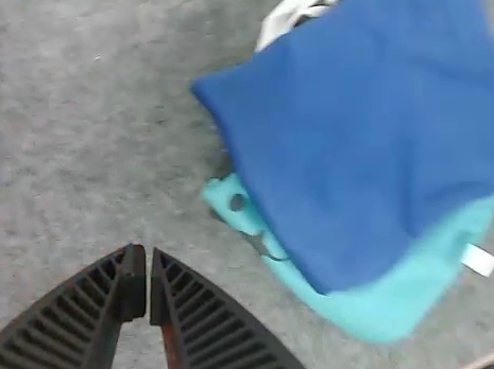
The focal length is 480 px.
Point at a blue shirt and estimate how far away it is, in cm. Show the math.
Pixel: (359, 107)
Edges: (324, 14), (438, 219)
Size in pixels = sqrt((438 - 324)**2 + (219 - 14)**2) = 235 px
Physical size ~ 12.7 cm
Distance from the camera = focal length * physical size / size in pixels = 480 * 12.7 / 235 = 25.9 cm
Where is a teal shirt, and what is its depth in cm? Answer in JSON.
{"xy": [379, 297], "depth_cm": 26.5}
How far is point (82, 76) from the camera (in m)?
0.290
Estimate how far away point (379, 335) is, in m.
0.272
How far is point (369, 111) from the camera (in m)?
0.265
